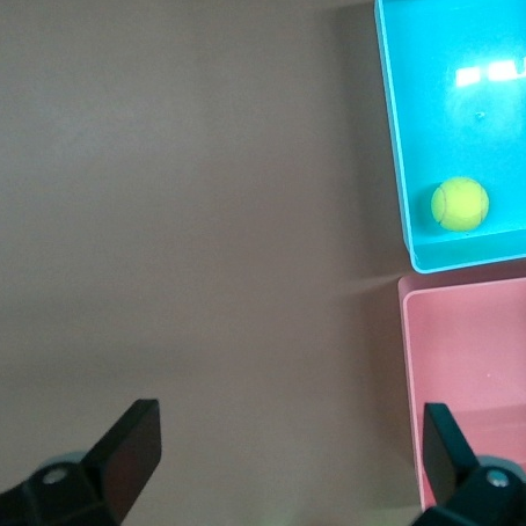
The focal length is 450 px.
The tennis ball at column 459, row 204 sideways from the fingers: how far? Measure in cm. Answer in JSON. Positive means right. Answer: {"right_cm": 17.3}
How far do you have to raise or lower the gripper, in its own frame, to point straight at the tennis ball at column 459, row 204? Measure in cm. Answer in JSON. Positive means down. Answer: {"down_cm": -7.0}
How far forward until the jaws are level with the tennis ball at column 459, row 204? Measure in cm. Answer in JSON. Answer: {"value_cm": 37.4}
